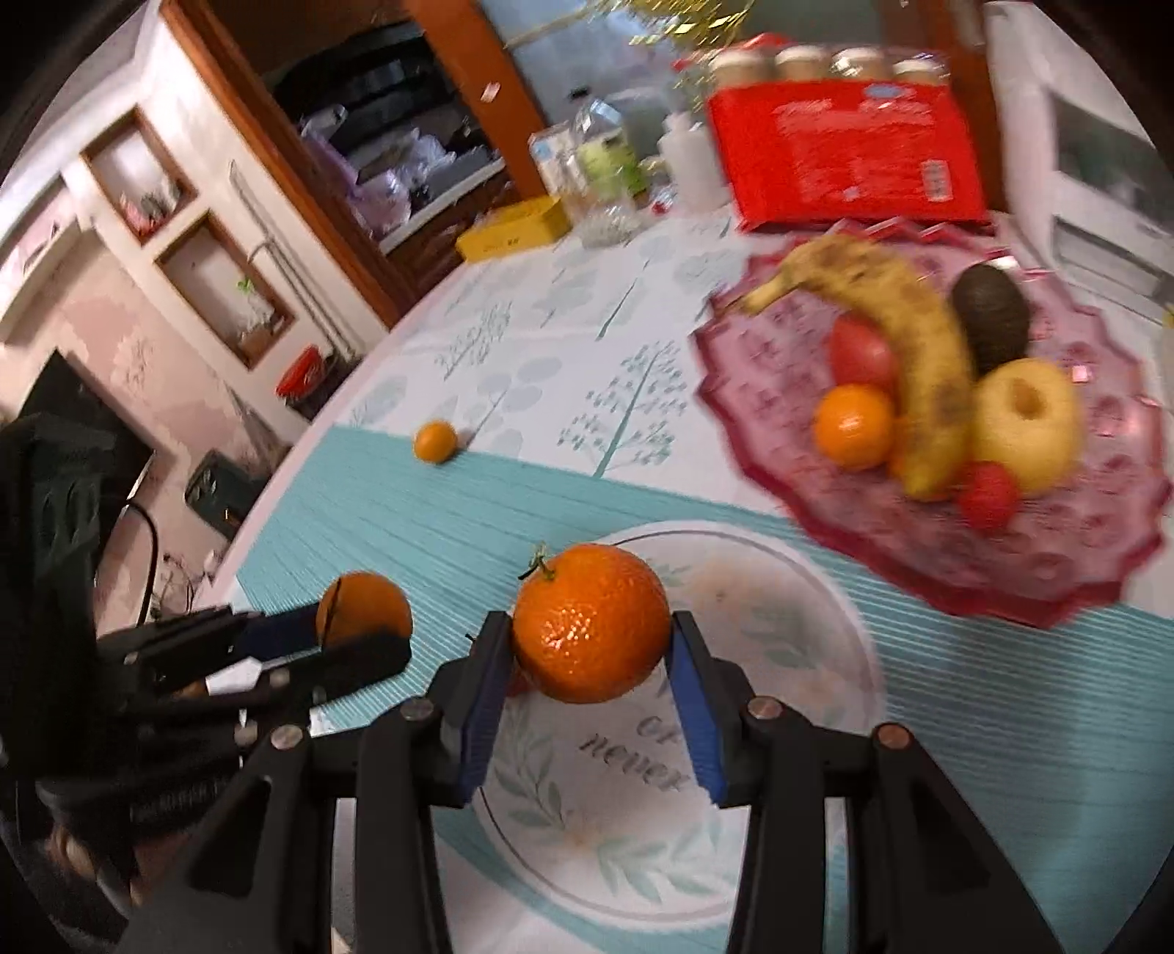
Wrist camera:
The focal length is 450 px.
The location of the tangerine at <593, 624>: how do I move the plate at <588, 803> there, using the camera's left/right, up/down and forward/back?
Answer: 0.0 in right, 4.3 in up, 2.8 in back.
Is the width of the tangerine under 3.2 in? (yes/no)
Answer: Yes.
